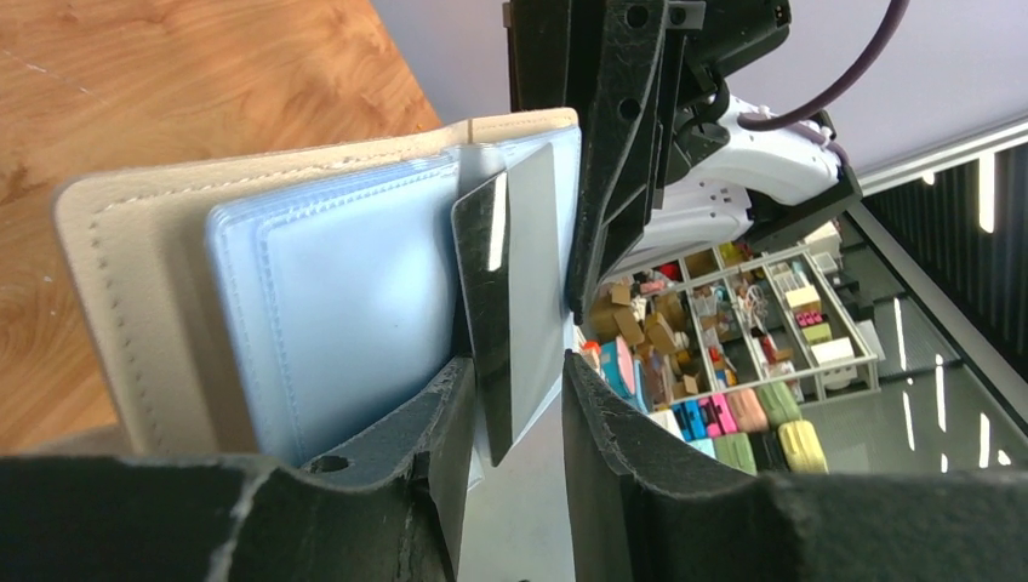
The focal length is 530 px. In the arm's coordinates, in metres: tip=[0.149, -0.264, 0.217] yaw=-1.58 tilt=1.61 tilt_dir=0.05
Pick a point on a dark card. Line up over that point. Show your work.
Dark card: at (514, 279)
Where the gripper would land: (508, 360)
Offset right in the picture ≈ -0.015 m
Offset up in the picture ≈ 0.015 m
Picture right, in the arm's axes = (cos(yaw), sin(yaw)) = (cos(-1.58), sin(-1.58)) = (-0.009, -1.000)
Picture up, in the arm's axes = (-sin(yaw), cos(yaw)) = (1.000, -0.009)
Move = offset right × picture right + offset up × picture up = -0.015 × (-0.009, -1.000) + 0.015 × (1.000, -0.009) = (0.015, 0.015) m
New position = tip + move = (0.149, -0.264) + (0.015, 0.015) = (0.164, -0.249) m
Distance to move = √(0.015² + 0.015²) = 0.021 m
Lined up before moving (within 0.02 m)? 0.021 ≥ 0.02, so no
